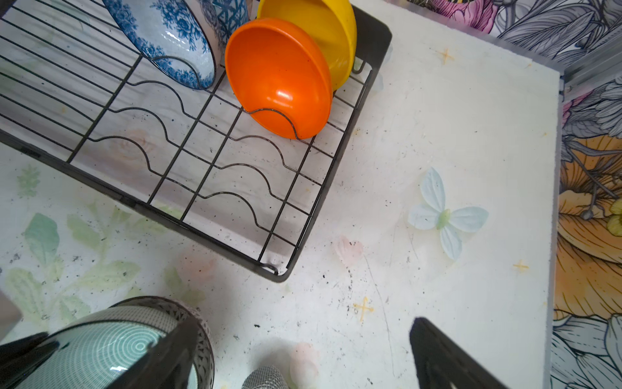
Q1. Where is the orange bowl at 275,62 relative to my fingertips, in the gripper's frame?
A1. left 2.7 cm, up 11.0 cm, forward 19.8 cm

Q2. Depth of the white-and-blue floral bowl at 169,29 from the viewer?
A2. 24.9 cm

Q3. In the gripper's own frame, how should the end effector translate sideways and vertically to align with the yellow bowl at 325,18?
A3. right 2.3 cm, up 14.6 cm

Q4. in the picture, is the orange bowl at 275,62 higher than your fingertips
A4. yes

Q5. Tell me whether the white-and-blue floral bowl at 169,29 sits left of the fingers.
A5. yes

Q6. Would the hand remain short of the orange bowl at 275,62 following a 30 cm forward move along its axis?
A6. no

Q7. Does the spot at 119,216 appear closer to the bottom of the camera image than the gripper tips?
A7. no

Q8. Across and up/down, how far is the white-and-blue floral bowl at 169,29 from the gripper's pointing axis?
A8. left 15.1 cm, up 14.5 cm

